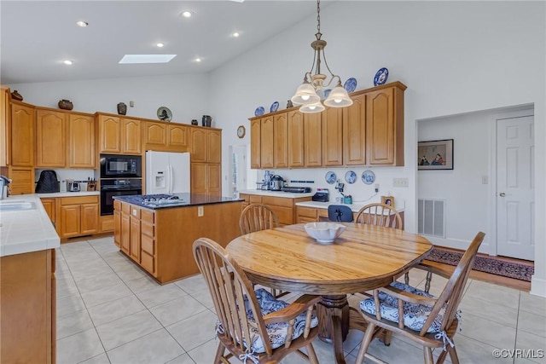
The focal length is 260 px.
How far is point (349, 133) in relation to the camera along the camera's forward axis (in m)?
3.80

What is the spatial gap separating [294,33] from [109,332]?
17.1 feet

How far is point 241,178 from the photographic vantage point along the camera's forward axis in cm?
679

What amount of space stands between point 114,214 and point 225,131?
3311 mm

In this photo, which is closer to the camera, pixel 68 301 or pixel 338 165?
pixel 68 301

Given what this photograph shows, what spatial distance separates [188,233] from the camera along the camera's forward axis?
3.11m

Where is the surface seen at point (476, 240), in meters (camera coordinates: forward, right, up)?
(1.26, 0.98, -0.28)

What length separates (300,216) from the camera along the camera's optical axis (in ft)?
13.8

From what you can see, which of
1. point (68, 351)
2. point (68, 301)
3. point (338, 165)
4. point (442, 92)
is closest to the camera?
point (68, 351)

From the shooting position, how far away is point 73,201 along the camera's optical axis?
4.64m

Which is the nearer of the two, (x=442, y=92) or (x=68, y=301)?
(x=68, y=301)

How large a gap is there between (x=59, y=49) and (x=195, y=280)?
12.0 feet

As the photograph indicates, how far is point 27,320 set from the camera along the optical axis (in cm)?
126

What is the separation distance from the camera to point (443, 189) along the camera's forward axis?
14.0 ft

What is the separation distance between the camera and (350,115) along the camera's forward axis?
12.4 feet

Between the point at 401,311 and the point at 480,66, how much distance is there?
3.09 meters

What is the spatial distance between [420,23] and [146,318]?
455cm

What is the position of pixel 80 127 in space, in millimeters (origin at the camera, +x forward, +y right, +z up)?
(4844, -3539, 1004)

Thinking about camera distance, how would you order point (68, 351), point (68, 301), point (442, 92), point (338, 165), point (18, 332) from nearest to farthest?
point (18, 332), point (68, 351), point (68, 301), point (442, 92), point (338, 165)

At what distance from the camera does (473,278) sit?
305cm

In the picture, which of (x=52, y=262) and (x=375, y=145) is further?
(x=375, y=145)

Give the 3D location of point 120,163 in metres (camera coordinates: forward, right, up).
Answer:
(5.09, -2.94, 0.36)

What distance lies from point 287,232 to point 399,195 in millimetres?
2212
